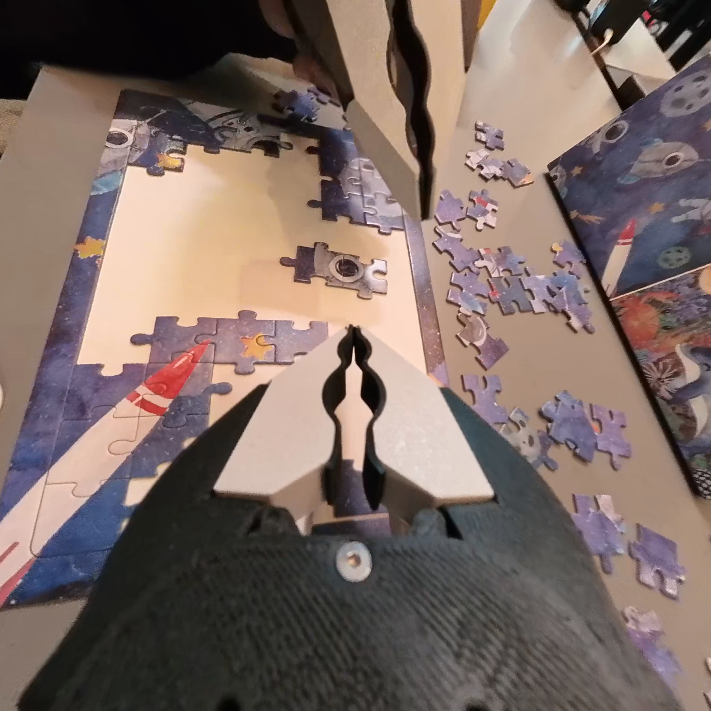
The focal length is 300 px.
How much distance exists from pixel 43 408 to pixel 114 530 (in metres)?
0.066

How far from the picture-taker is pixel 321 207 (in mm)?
217

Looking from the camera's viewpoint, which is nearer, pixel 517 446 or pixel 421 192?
pixel 421 192

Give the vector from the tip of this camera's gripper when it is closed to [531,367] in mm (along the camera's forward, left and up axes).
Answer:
(59, -125, -23)

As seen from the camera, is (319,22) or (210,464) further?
(319,22)

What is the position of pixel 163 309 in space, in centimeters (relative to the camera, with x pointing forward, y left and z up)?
(16.7, 10.8, 2.6)

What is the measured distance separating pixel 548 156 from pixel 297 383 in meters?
0.375

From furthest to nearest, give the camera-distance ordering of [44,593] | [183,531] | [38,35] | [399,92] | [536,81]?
1. [536,81]
2. [38,35]
3. [399,92]
4. [44,593]
5. [183,531]

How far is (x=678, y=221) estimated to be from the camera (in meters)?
0.223

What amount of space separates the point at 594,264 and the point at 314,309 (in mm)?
247

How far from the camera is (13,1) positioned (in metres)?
0.181

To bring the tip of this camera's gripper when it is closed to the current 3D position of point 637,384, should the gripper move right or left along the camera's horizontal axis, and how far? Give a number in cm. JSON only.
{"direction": "right", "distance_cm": 21.6}

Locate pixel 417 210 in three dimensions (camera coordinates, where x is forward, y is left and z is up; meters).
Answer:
(0.165, -0.034, 0.080)

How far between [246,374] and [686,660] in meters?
0.290

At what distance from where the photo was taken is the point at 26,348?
5.70 inches

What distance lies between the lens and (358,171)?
23.9 centimetres

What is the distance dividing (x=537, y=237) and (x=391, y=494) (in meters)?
0.279

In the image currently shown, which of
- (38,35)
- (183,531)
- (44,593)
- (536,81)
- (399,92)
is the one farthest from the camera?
(536,81)

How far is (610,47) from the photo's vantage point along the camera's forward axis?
0.448m

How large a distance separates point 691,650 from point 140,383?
1.096 feet

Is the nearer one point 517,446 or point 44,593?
point 44,593

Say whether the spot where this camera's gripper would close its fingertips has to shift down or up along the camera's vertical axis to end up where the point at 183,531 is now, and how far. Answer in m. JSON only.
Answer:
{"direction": "down", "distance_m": 0.048}

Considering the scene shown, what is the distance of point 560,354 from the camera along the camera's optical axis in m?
0.222

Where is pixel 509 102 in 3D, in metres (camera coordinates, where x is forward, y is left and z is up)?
(0.329, -0.170, 0.279)

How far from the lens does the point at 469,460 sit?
0.235 feet

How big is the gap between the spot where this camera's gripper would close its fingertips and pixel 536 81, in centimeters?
43.6

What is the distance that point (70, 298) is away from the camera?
0.515 feet
